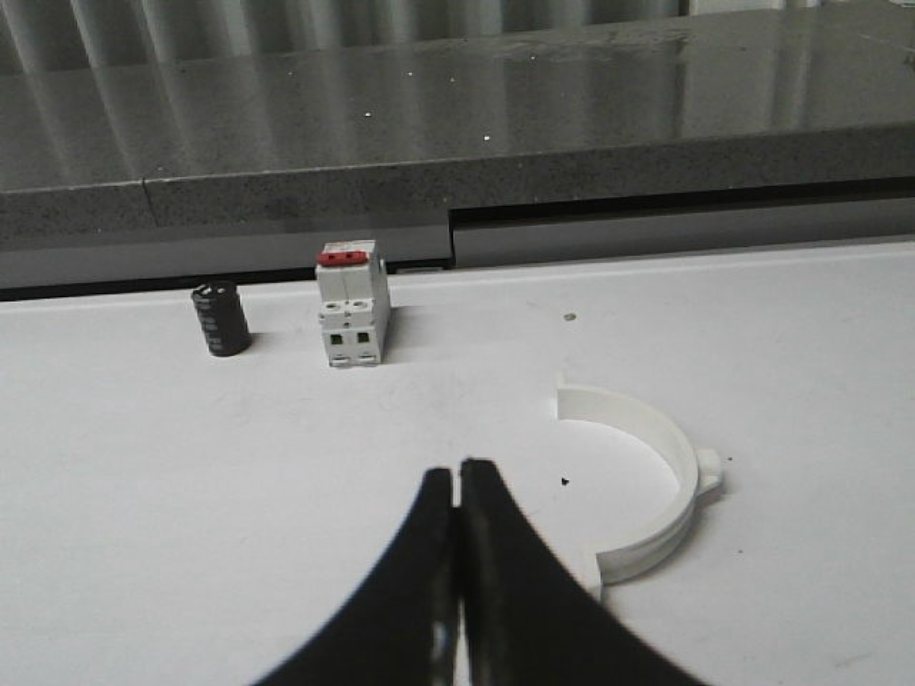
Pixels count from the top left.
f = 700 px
(1) depth of the black cylinder near x=218, y=303
Report lengths in mm.
Solution: Close to 476 millimeters.
(2) What about the white breaker near x=350, y=272, within 200 millimeters of the jaw tips?
Solution: no
(3) Left or right: which way must the jaws travel to line up with the black cylinder near x=218, y=303?
Solution: Left, that's it.
